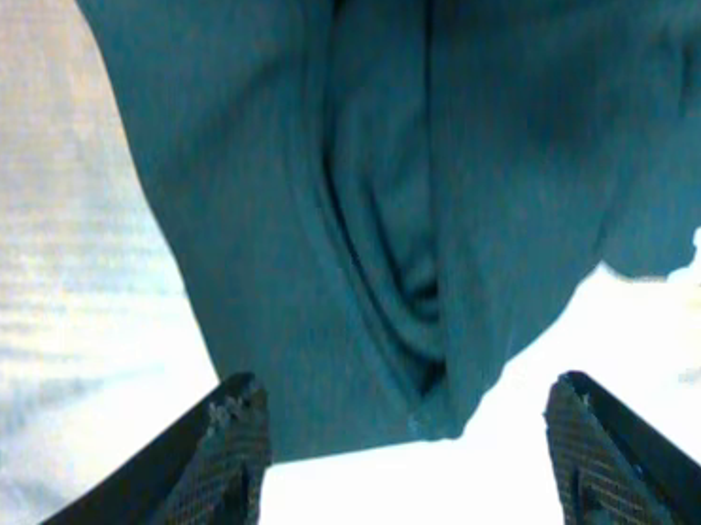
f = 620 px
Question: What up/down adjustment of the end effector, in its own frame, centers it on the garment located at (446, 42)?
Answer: Up by 3.1 centimeters

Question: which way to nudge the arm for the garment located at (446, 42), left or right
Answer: Right

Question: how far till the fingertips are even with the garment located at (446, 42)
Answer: About 10.9 centimeters

